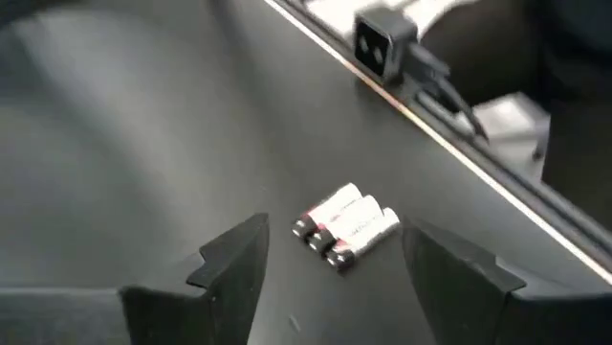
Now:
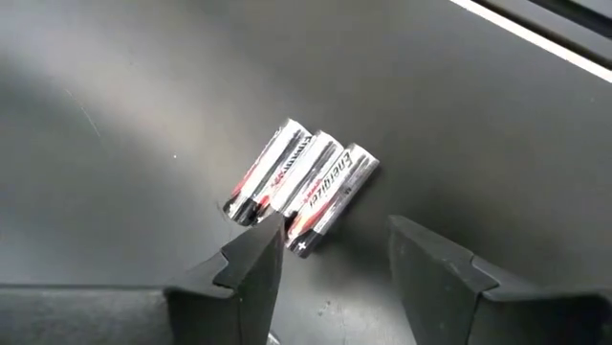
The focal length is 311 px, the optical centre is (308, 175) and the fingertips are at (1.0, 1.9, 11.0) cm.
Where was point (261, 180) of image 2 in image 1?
[322, 213]
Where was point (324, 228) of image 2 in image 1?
[358, 253]
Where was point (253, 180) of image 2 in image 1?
[317, 211]
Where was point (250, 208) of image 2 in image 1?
[310, 227]
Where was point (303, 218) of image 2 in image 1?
[345, 243]
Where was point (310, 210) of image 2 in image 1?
[350, 238]
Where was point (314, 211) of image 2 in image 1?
[352, 240]
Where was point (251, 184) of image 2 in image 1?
[315, 213]
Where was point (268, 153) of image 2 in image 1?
[331, 198]
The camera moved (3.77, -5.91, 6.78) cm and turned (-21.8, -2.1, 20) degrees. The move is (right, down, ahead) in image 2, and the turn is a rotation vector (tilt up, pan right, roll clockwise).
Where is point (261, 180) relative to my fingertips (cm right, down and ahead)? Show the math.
Same point in image 1: (322, 213)
Lens distortion: small
Corrected for the turn = (322, 213) rotated by (21.8, 2.1, -20) degrees = (325, 86)
Parallax in y = 86 − 180 = -94 px
Pixels from centre = 86 − 175 = -89 px
Depth = (focal length × move down − pixels from centre × move ahead) ÷ parallax = (311 × (-5.91) − (-89) × 6.78) ÷ (-94) = (-1838.01 − (-603.42)) ÷ (-94) = -1234.59 ÷ (-94) = 13.1 cm
Right of the camera = (x − centre x) × depth ÷ focal length = (261 − 308) × 13.1 ÷ 311 = -2.0 cm
Down from the camera = (y − centre y) × depth ÷ focal length = (180 − 175) × 13.1 ÷ 311 = 0.2 cm
Offset = (right, down, depth) − fingertips = (-2.0, 0.2, 13.1) − (1.0, 1.9, 11.0) = (-3.0, -1.7, 2.1) cm
Between the fingers? no
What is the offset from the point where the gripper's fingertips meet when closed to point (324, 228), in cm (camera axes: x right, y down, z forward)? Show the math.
Same point in image 1: (358, 253)
Lens distortion: small
Corrected for the turn = (358, 253) rotated by (21.8, 2.1, -20) degrees = (372, 112)
Parallax in y = 112 − 228 = -116 px
Pixels from centre = 112 − 175 = -63 px
Depth = (focal length × move down − pixels from centre × move ahead) ÷ parallax = (311 × (-5.91) − (-63) × 6.78) ÷ (-116) = (-1838.01 − (-427.14)) ÷ (-116) = -1410.87 ÷ (-116) = 12.2 cm
Right of the camera = (x − centre x) × depth ÷ focal length = (324 − 308) × 12.2 ÷ 311 = 0.6 cm
Down from the camera = (y − centre y) × depth ÷ focal length = (228 − 175) × 12.2 ÷ 311 = 2.1 cm
Offset = (right, down, depth) − fingertips = (0.6, 2.1, 12.2) − (1.0, 1.9, 11.0) = (-0.4, 0.2, 1.2) cm
Between the fingers? maybe
